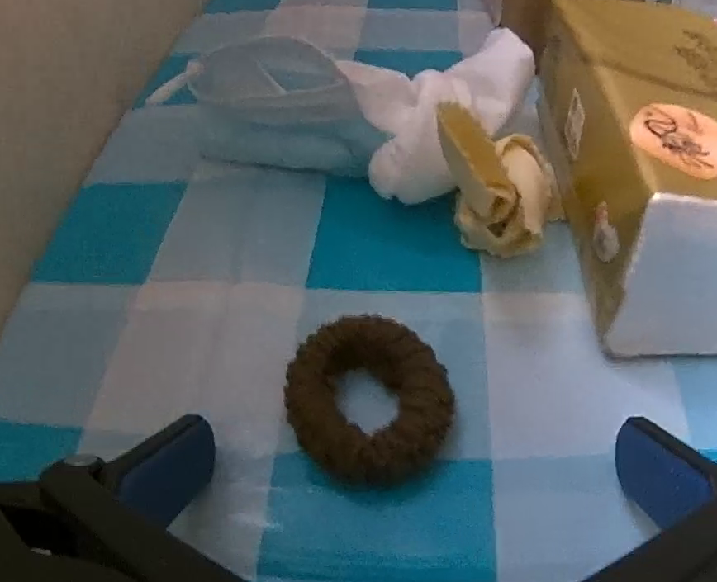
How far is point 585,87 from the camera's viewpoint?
0.566 ft

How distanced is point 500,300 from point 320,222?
0.222ft

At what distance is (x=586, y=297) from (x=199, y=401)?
4.64 inches

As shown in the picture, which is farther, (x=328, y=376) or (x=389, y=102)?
(x=389, y=102)

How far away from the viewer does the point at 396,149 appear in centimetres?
18.3

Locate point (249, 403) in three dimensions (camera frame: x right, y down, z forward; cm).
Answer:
(-3.0, 3.0, 16.2)

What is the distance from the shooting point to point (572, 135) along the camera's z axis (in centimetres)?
18.8

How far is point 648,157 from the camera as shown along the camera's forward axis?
0.132m

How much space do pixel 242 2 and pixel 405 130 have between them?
237 millimetres

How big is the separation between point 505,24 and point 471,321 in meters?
0.186

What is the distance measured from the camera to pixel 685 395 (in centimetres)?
15.3

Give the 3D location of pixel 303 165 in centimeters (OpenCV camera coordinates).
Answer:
(-2.0, -4.5, 21.8)

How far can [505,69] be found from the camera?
21.1 cm

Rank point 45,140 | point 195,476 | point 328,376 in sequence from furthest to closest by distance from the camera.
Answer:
point 45,140 > point 328,376 > point 195,476

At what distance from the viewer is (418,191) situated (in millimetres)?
190

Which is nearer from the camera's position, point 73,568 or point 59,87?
point 73,568

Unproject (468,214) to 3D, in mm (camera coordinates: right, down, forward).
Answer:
(33, -23, 181)

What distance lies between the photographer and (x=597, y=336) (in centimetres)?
16.3

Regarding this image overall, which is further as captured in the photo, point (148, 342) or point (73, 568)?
point (148, 342)

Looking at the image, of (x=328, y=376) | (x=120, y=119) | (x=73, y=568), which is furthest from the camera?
(x=120, y=119)

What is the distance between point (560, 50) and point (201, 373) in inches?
6.37

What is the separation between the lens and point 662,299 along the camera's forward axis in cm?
14.3

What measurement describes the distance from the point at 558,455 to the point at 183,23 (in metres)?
0.318
